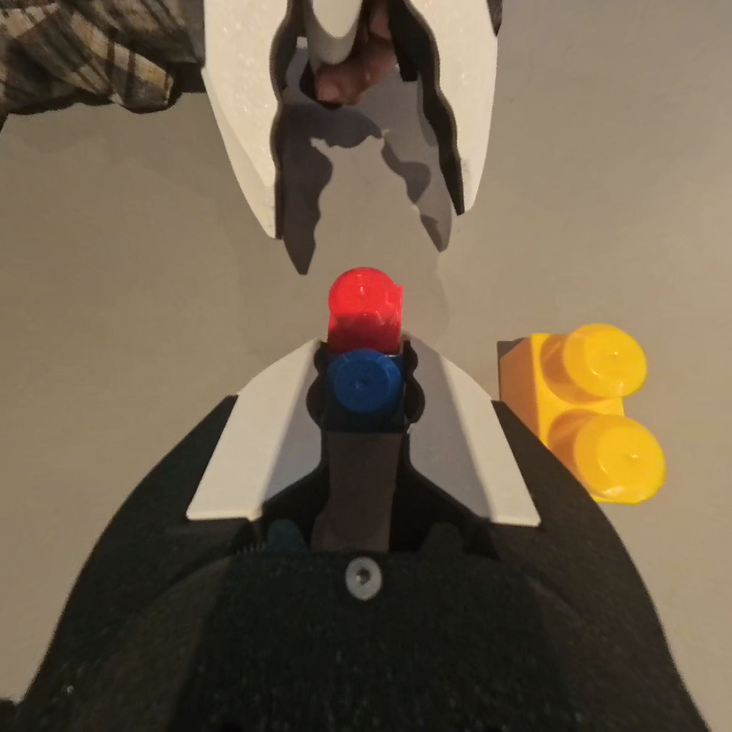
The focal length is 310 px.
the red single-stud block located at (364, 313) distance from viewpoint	11.3 cm
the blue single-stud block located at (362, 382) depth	10.2 cm
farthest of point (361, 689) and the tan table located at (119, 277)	The tan table located at (119, 277)
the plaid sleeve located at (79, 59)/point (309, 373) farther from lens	The plaid sleeve located at (79, 59)
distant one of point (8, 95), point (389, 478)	Point (8, 95)
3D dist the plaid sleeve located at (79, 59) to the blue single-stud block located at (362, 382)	29.7 cm
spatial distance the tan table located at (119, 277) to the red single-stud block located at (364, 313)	17.4 cm
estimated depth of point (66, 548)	15.1 cm
